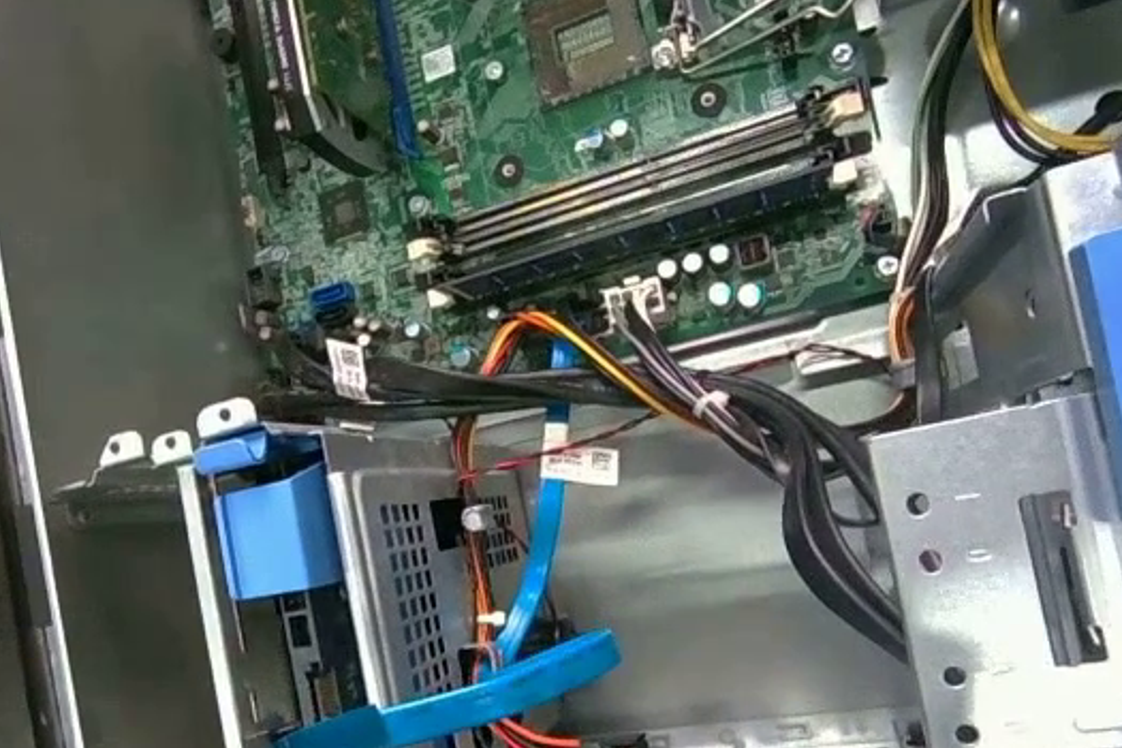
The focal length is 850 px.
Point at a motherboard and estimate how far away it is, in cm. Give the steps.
Location: (469, 146)
Opposite edges: (240, 172), (873, 172)
Span in the image = 873 - 240 = 633 px
Actual span ≈ 25.2 cm
Depth = focal length * actual span / span in the image = 850 * 25.2 / 633 = 33.8 cm
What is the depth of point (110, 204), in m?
0.287
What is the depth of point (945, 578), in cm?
14.5
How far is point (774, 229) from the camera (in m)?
0.287
